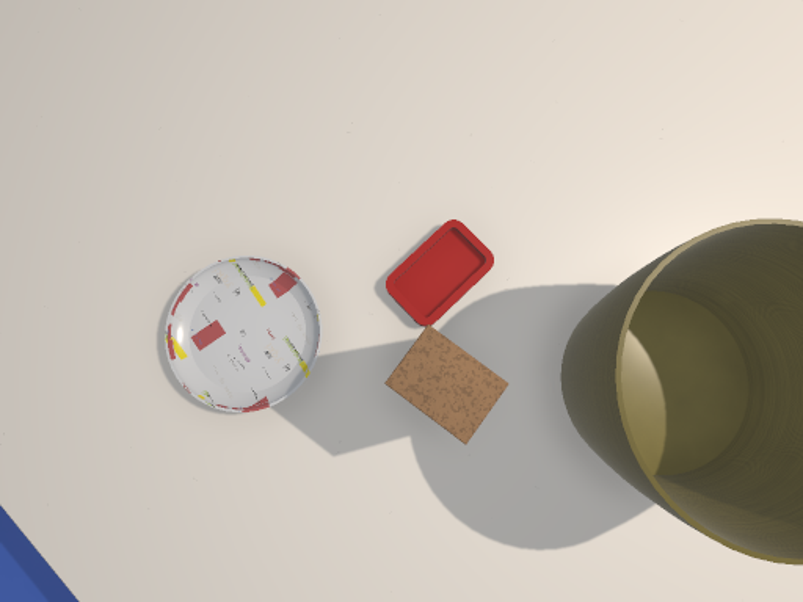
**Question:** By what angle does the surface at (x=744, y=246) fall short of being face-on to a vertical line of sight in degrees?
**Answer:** around 86 deg

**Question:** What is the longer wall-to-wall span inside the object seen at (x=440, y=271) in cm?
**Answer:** around 8.7 cm

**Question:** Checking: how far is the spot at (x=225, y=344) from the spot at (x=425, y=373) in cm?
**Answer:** around 24.2 cm

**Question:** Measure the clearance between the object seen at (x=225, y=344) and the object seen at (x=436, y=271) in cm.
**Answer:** around 6.9 cm

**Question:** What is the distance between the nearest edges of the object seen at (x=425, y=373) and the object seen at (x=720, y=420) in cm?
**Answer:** around 6.3 cm

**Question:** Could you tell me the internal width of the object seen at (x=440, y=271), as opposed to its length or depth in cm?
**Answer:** around 5.0 cm

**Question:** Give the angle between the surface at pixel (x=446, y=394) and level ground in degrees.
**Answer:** around 0 deg

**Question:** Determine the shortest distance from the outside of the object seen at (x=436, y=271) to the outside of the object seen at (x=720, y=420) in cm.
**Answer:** around 10.0 cm

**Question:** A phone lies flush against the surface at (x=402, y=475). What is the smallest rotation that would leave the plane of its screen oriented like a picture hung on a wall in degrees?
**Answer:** around 90 deg

